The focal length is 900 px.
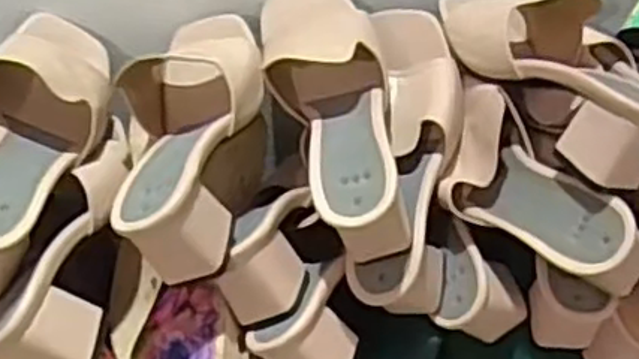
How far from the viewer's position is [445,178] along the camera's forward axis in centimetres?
65.2

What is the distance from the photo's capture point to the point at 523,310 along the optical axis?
2.197 feet

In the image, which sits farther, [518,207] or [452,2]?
[452,2]

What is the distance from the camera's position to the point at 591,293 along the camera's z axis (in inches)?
24.57

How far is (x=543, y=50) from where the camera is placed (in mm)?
725

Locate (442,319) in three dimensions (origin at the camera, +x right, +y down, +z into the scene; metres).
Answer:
(0.090, 0.102, 0.655)

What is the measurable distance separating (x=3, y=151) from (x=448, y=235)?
1.046 feet

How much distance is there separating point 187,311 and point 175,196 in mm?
109

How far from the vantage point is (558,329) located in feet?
2.129

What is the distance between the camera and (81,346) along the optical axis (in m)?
0.569

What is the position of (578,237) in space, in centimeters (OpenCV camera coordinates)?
(17.1, 3.8, 59.0)

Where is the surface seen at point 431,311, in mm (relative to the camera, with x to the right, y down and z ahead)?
(82, 97, 654)

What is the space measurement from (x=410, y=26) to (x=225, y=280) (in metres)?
0.246

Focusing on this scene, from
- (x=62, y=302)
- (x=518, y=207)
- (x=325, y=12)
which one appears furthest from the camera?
(x=325, y=12)

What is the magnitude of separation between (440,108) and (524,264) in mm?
136

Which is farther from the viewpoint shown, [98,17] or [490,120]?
[98,17]

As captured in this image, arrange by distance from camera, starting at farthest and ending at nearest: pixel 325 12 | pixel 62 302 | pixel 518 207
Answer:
pixel 325 12, pixel 518 207, pixel 62 302

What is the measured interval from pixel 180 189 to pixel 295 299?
0.391ft

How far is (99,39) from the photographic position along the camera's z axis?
2.300 feet

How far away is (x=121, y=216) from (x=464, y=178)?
0.806 ft

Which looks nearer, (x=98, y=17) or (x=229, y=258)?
(x=229, y=258)

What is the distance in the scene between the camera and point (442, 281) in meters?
0.663

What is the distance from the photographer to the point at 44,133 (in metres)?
0.638
